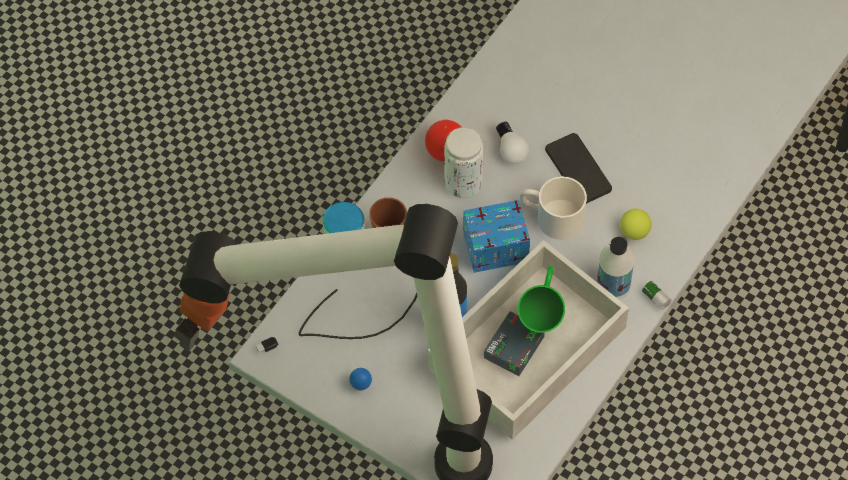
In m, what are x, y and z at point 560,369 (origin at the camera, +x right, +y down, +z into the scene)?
(0.235, 0.223, 4.030)

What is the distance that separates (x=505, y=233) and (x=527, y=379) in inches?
10.44

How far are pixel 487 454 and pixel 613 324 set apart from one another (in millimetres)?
324

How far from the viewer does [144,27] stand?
553.4 cm

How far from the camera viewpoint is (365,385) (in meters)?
4.071

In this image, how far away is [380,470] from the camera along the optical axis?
16.270 ft

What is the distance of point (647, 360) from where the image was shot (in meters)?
5.084

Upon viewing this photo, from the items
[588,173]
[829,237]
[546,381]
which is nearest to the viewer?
[546,381]

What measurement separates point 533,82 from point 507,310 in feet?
1.616

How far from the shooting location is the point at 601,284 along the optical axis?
4.153 m

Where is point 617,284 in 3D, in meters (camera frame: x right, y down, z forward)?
(0.342, 0.079, 4.127)

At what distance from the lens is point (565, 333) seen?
163.20 inches

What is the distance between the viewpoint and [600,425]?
5007mm

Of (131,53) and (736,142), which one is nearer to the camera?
(736,142)

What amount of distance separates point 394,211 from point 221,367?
40.06 inches

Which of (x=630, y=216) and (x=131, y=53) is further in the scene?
(x=131, y=53)

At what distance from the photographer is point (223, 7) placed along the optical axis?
18.243 feet
